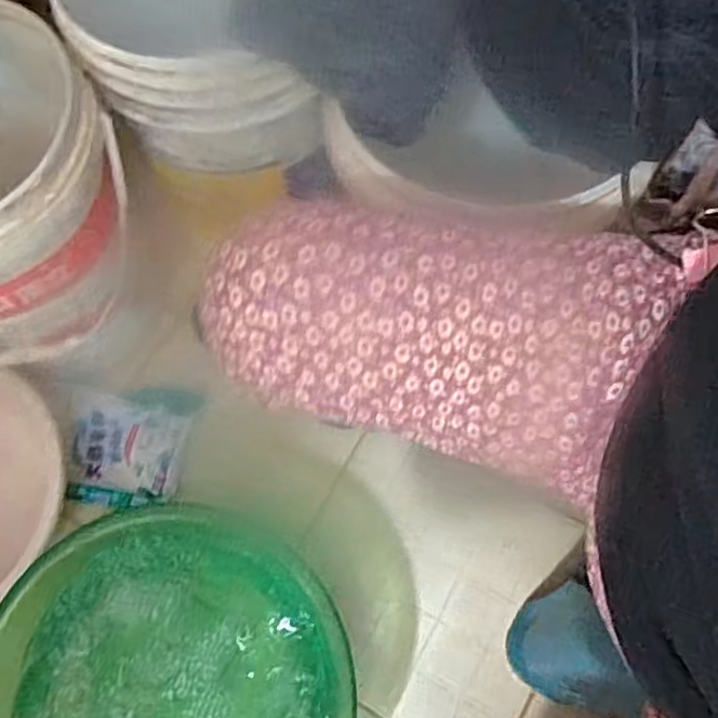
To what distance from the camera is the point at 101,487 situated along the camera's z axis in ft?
2.60

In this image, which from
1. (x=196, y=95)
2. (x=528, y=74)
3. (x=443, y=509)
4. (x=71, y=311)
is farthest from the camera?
(x=443, y=509)

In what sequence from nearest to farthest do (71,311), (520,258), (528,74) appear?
1. (520,258)
2. (528,74)
3. (71,311)

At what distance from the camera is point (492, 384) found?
1.293 feet

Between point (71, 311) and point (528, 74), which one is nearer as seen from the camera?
point (528, 74)

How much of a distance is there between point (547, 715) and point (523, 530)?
7.88 inches

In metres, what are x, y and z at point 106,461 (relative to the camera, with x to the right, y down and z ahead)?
(-0.319, 0.129, 0.813)

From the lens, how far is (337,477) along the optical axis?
80.1 centimetres

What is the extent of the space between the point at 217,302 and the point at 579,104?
0.37m

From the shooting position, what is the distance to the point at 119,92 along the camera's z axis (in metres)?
0.64

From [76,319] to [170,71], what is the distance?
0.29 metres

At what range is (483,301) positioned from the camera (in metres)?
0.39

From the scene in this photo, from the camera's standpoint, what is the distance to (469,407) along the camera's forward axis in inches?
15.92

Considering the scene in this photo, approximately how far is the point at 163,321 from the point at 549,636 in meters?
0.64

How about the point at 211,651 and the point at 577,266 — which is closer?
the point at 577,266

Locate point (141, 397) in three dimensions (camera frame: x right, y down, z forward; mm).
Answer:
(-281, 50, 834)

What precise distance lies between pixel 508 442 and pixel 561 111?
317 mm

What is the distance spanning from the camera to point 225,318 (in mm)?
399

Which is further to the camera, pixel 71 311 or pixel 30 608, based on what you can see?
pixel 71 311

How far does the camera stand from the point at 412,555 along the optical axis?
765 millimetres

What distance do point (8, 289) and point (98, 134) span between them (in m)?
0.17

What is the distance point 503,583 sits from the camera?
2.500 feet

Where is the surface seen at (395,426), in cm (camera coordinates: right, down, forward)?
(2.3, 4.4, 42.4)
